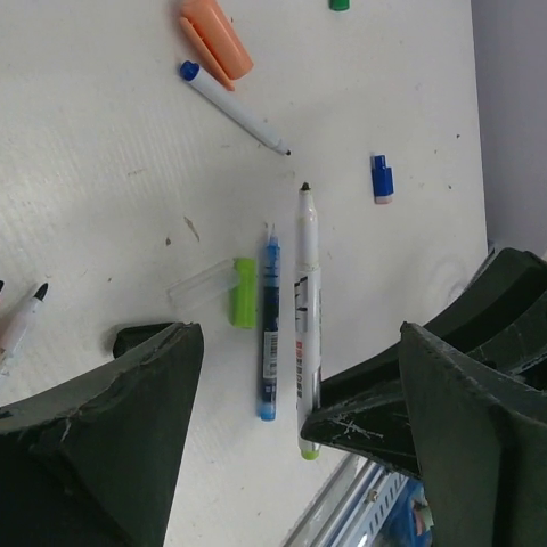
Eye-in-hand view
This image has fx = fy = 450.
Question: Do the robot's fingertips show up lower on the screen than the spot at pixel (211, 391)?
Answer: no

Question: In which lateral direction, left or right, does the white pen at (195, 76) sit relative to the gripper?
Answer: left

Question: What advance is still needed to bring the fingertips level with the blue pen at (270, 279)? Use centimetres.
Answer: 9.4

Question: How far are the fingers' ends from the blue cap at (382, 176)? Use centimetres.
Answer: 25.2

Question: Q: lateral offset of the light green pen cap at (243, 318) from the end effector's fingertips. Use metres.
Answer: 0.032 to the left

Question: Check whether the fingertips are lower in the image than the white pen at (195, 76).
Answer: yes

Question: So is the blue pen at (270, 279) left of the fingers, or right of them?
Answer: left

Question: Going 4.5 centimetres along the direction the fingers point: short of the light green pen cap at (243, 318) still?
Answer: yes

